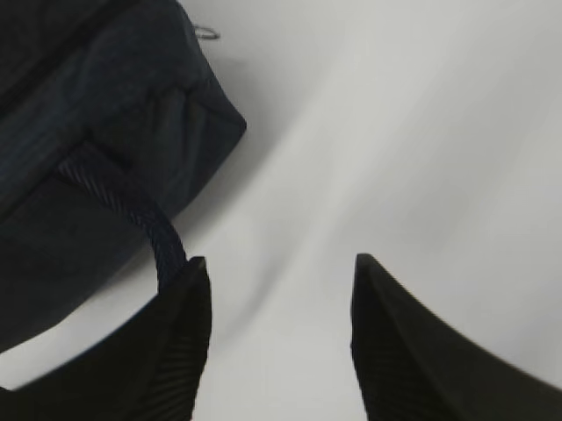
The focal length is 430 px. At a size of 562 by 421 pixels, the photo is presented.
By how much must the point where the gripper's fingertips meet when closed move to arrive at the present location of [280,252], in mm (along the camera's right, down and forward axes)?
(-1, 22, 236)

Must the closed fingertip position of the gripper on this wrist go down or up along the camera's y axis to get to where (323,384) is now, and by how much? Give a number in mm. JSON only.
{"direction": "down", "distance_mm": 133}

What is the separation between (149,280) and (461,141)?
0.28 metres

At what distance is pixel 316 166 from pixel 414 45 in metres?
0.13

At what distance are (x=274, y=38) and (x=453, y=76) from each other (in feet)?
0.49

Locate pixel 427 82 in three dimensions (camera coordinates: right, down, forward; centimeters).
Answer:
(11.8, -9.2, 35.6)

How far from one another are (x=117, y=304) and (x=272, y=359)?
13.6 centimetres

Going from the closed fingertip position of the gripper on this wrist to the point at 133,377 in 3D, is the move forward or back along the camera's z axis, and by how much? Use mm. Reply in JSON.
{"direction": "back", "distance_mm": 54}

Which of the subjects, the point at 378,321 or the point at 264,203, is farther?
the point at 264,203

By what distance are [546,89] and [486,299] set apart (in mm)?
180

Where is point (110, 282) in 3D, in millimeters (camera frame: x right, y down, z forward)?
(-142, 72, 356)

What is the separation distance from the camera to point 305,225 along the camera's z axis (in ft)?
1.17

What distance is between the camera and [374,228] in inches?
14.11

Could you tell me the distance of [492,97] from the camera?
0.36 metres

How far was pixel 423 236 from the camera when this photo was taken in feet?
1.18

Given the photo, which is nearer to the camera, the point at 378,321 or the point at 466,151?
the point at 378,321

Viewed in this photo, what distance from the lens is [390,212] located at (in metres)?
0.36

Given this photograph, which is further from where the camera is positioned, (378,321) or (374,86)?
(374,86)

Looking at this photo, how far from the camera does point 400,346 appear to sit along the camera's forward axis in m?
0.08

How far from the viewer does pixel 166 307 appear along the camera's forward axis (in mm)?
90

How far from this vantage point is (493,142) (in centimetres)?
35.8

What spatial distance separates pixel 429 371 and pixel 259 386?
32.4 cm

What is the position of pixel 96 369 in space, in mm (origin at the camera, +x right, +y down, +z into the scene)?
(-30, 28, 69)

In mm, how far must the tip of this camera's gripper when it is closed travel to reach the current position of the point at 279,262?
238

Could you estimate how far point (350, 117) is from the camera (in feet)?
1.17
